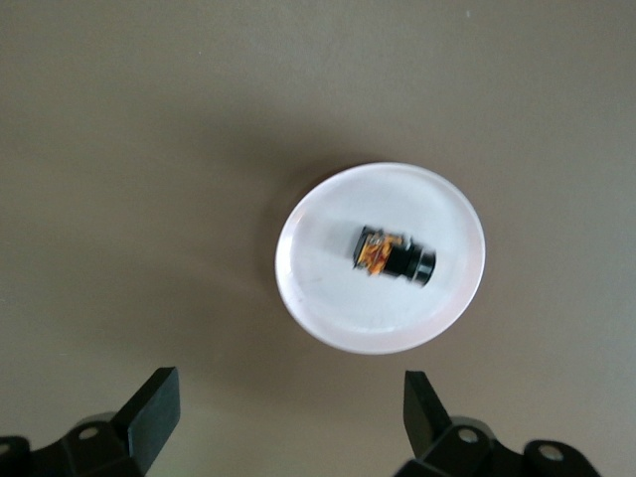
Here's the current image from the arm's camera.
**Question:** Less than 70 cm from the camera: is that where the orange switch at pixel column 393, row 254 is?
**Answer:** Yep.

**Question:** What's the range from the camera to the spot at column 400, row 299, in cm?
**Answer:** 37.2 cm.

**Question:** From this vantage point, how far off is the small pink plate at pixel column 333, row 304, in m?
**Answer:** 0.372 m.

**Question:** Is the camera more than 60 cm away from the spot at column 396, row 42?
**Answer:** Nope.

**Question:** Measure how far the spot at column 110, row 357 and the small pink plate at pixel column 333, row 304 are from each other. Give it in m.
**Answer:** 0.243 m.

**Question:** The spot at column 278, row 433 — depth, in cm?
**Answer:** 44.1 cm.

